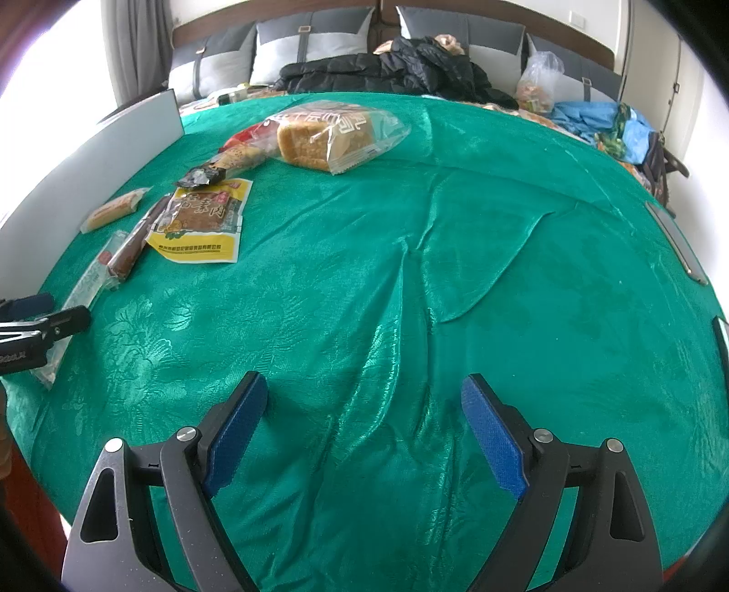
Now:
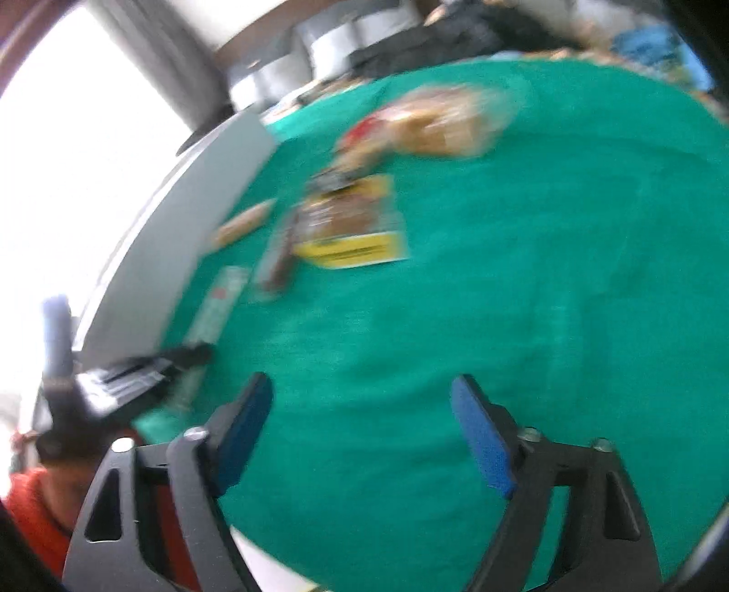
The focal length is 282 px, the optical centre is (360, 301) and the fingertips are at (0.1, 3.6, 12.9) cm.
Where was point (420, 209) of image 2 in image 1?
[277, 216]
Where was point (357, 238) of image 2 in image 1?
[202, 235]
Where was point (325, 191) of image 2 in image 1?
[191, 184]
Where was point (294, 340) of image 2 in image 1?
[124, 330]
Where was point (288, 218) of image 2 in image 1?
[153, 207]
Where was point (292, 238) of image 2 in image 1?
[149, 227]
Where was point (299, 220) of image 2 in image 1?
[162, 210]
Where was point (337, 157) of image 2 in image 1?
[218, 154]
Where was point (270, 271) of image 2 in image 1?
[116, 257]
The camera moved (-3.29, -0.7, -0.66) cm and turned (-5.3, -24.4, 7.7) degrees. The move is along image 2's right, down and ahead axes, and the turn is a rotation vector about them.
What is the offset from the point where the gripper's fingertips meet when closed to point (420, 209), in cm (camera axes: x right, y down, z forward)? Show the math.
Match in image 1: (277, 216)
Lens distortion: too large to triangulate
Depth by eye ~ 19.8 cm
Right of the camera ~ 4.4 cm
Down from the camera ~ -6.9 cm
Offset = (right, down, depth) - fingertips = (4.4, -6.9, 19.8) - (0.1, 3.6, 12.9) = (4.3, -10.5, 6.9) cm
Would closing now pinch that exact spot? no
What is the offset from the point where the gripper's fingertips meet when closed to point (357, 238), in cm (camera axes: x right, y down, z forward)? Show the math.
Match in image 1: (202, 235)
Lens distortion: too large to triangulate
Depth by eye ~ 19.7 cm
Right of the camera = (x - centre x) * depth / focal length = (357 - 360) * 19.7 / 282 = -0.2 cm
Down from the camera = (y - centre y) * depth / focal length = (238 - 301) * 19.7 / 282 = -4.4 cm
Offset = (right, down, depth) - fingertips = (-0.2, -4.4, 19.7) - (0.1, 3.6, 12.9) = (-0.3, -8.0, 6.8) cm
Would closing now pinch that exact spot? no
